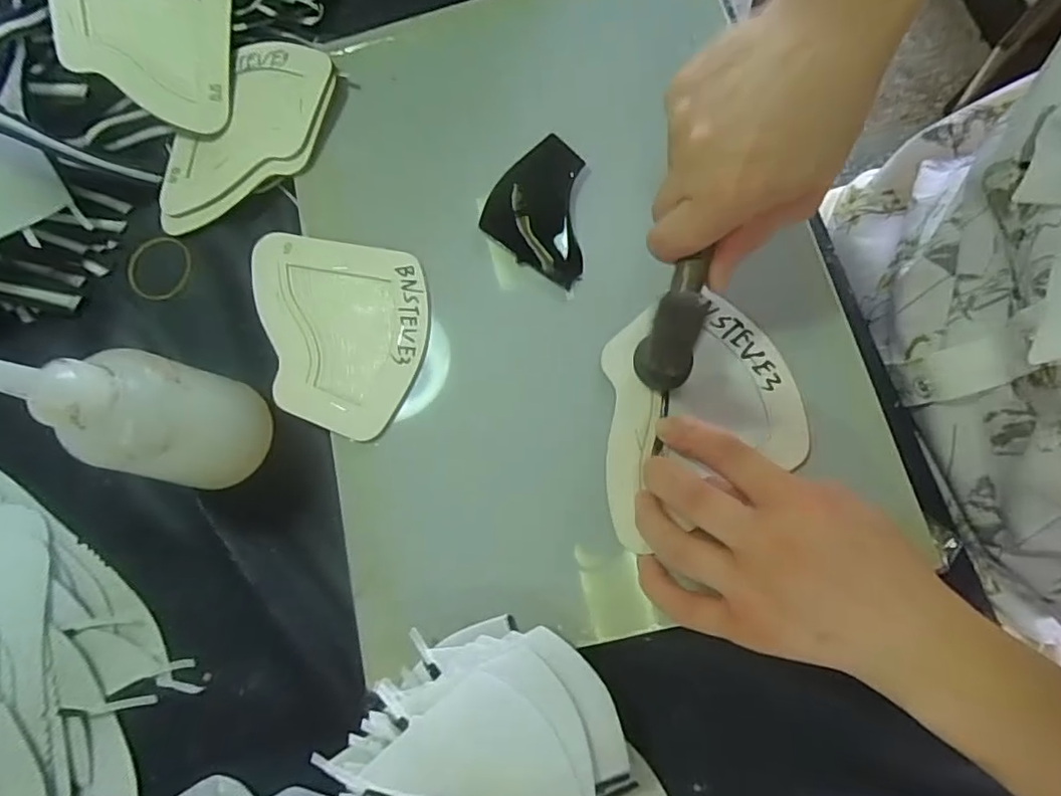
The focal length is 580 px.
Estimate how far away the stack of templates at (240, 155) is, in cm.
38.5
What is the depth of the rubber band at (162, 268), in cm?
38.9
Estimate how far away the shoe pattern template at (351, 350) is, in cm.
34.2
